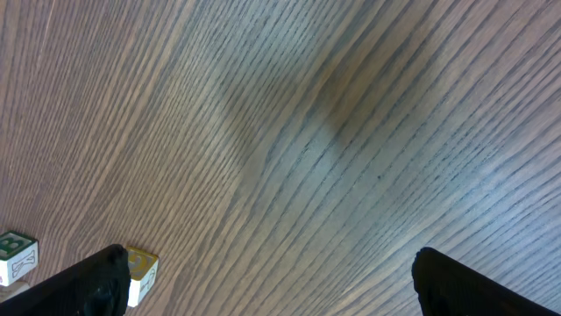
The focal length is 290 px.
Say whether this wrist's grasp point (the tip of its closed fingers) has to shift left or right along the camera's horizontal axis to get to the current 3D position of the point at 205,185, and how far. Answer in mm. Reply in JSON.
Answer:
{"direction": "left", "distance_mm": 55}

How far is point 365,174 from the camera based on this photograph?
0.638 feet

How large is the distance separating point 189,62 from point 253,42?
1.78 inches

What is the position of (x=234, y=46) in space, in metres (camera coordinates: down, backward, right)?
(-0.069, -0.179, -0.027)

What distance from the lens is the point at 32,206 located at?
0.25m

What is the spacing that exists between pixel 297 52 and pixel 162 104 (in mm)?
100

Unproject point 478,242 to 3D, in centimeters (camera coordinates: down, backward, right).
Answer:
(6.1, -19.9, 14.1)

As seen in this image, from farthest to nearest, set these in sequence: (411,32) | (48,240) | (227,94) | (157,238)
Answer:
(48,240) > (157,238) > (227,94) > (411,32)

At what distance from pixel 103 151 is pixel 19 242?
0.14 m

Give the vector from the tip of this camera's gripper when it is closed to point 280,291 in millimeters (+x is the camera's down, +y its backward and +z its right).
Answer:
(80, -147, 2)

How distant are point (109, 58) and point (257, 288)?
21.2 centimetres

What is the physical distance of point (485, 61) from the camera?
0.16m

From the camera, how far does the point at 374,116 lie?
0.18 metres

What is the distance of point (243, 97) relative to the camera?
7.46 inches

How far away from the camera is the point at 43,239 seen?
26.5cm

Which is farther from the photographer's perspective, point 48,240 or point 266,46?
point 48,240

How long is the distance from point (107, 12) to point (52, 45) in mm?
52

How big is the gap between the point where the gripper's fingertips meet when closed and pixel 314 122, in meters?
0.11

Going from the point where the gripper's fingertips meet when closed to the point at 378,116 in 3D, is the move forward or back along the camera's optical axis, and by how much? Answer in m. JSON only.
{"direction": "forward", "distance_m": 0.085}

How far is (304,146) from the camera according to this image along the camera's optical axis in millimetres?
194

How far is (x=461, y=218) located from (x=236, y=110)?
17.2 centimetres

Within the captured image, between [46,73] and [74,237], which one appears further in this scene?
[74,237]

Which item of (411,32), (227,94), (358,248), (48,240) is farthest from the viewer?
(48,240)

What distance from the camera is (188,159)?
21.2cm

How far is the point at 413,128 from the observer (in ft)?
0.59

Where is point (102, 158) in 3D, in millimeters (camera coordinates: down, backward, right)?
(1, -224, -139)

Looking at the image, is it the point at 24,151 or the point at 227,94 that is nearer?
the point at 227,94
